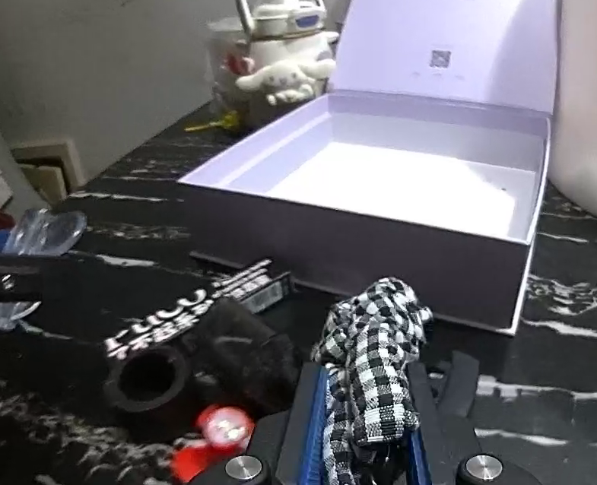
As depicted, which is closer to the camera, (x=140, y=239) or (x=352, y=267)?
(x=352, y=267)

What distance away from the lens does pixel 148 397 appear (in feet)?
0.72

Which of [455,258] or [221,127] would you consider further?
[221,127]

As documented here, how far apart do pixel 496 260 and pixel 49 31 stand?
103.2 cm

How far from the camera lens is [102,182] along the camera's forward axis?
0.48 metres

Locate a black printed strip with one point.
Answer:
(214, 305)

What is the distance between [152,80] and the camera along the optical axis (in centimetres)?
83.1

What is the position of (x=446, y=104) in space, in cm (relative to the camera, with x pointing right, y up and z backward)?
(13.2, 12.8, -40.1)

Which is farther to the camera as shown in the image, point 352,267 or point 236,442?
point 352,267

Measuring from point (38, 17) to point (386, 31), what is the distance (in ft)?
2.77

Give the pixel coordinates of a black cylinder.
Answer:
[160,381]

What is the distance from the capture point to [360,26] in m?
0.45

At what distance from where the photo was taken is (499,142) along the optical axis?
0.39 meters

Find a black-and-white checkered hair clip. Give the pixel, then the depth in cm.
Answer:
[373,350], 10.7 cm

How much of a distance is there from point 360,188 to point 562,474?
278mm

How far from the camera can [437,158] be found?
423mm

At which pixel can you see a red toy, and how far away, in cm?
[221,430], 17.1 cm

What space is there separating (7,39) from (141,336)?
107.4 centimetres

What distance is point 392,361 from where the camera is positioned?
0.10 meters

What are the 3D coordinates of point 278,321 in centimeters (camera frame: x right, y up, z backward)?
(-1.2, -4.5, -26.6)

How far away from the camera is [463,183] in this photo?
1.238 ft
